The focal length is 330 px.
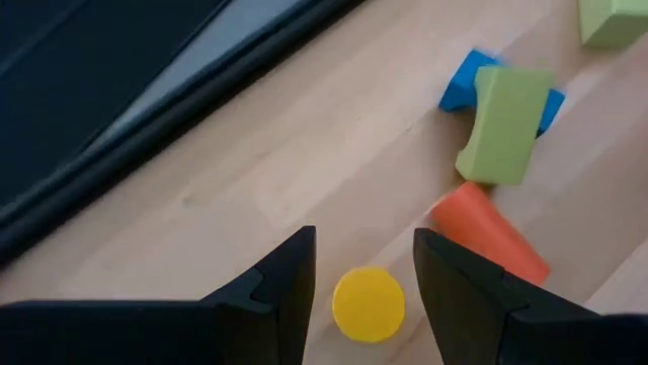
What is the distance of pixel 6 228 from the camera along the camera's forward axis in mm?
204

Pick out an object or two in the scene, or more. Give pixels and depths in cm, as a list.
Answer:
- blue block (466,83): 19.3 cm
- green block (503,123): 16.8 cm
- orange-red block (490,235): 16.7 cm

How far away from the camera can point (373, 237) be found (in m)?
0.199

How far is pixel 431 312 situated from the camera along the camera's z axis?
90 mm

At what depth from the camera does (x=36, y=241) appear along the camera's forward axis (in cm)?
21.1

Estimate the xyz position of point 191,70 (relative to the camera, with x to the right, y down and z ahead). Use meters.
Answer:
(-0.092, -0.079, 0.223)

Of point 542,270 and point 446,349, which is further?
point 542,270

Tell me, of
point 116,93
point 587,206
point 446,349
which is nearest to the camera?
point 446,349

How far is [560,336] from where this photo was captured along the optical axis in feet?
0.153

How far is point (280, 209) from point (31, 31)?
0.232m

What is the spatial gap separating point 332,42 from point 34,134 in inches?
8.45

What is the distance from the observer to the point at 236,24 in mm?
229

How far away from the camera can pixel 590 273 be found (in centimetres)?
18.5

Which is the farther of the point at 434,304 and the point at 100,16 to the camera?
the point at 100,16

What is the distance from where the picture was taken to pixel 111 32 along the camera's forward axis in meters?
0.236

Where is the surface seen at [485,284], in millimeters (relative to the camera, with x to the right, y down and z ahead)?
(33, 20, 67)

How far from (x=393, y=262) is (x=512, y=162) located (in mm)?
85

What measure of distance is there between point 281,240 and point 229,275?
0.038 metres
